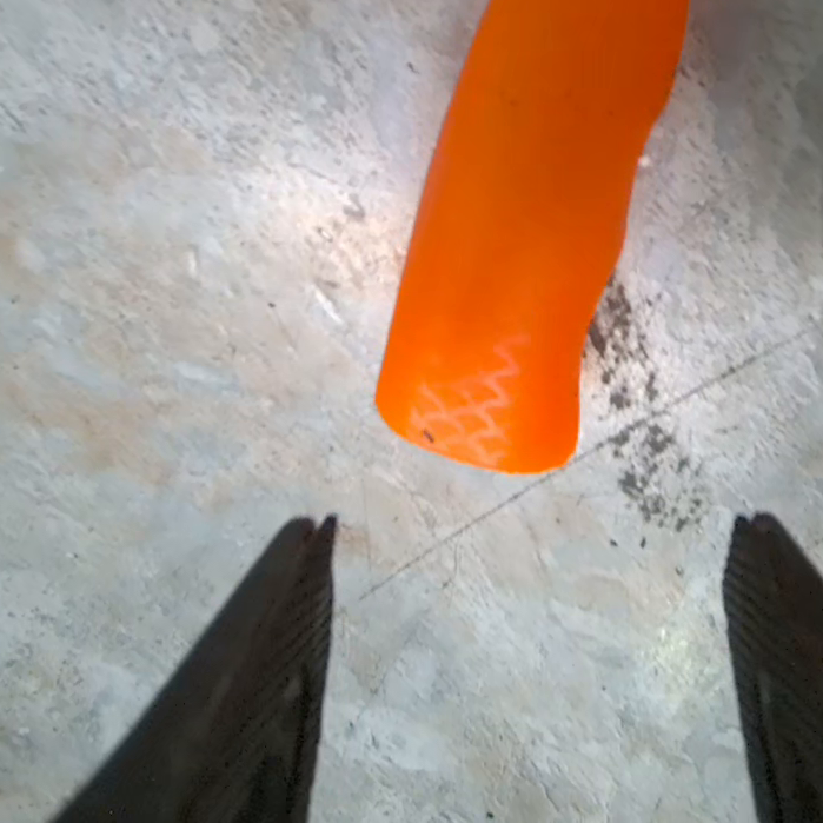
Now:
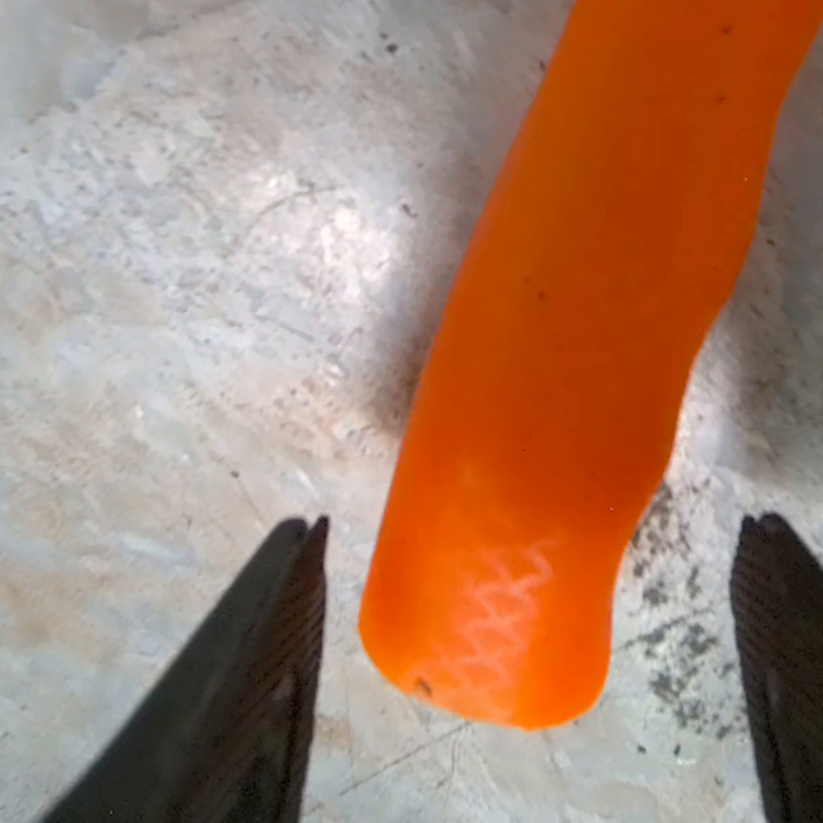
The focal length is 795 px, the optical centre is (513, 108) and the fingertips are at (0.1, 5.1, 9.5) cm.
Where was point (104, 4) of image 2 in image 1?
out of view
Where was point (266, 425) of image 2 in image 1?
[297, 260]
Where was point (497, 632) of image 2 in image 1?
[485, 387]
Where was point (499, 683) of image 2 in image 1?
[487, 432]
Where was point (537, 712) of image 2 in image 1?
[519, 461]
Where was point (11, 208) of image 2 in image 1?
[90, 78]
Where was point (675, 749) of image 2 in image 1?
[641, 542]
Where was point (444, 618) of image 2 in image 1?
[443, 380]
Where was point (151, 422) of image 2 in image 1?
[202, 261]
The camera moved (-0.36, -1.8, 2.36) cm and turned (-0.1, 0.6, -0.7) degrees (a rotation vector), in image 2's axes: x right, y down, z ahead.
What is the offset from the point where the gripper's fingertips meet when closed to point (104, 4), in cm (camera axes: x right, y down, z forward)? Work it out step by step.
In image 1: out of view, so can't triangulate
Depth: about 9.4 cm
Right of the camera = (x - centre x) * depth / focal length = (104 - 513) * 9.4 / 795 = -4.8 cm
Down from the camera = (y - centre y) * depth / focal length = (4 - 108) * 9.4 / 795 = -1.2 cm
Offset = (right, down, depth) - fingertips = (-4.8, -1.2, 9.4) - (0.1, 5.1, 9.5) = (-4.9, -6.3, -0.1) cm
Would closing now pinch that exact spot? no
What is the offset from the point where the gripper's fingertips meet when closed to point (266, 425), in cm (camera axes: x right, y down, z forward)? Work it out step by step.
In image 1: (297, 260)
Lens distortion: small
Without the rotation = (297, 260) rotated by (0.1, -0.6, 0.7) degrees = (286, 256)
Shift in y = 256 - 425 = -169 px
Pixels from centre = 256 - 108 = 148 px
Depth = (focal length * move down - pixels from centre * move ahead) / shift = (795 * (-1.8) - 148 * 2.36) / (-169) = (-1431 - 349.28) / (-169) = -1780.28 / (-169) = 10.5 cm
Right of the camera: about -3.3 cm
Down from the camera: about 3.9 cm
Offset = (right, down, depth) - fingertips = (-3.3, 3.9, 10.5) - (0.1, 5.1, 9.5) = (-3.4, -1.2, 1.0) cm
Would closing now pinch that exact spot? maybe
